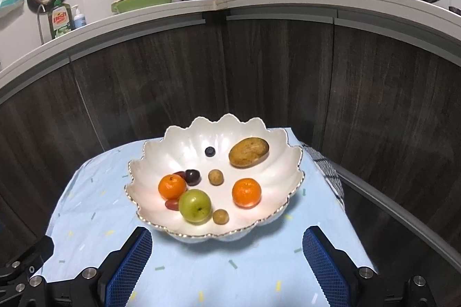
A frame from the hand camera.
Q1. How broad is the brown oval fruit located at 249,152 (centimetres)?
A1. I'd estimate 5.2 centimetres.

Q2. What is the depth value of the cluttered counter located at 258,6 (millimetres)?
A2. That's 395 millimetres.

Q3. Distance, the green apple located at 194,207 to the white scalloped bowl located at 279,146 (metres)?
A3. Estimated: 0.188 metres.

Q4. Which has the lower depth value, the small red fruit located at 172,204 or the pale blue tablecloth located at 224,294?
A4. The closer one is the pale blue tablecloth.

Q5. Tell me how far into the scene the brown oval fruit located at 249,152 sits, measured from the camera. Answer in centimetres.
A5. The brown oval fruit located at 249,152 sits about 37.8 centimetres away.

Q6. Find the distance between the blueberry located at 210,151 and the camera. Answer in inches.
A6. Approximately 16.9 inches.

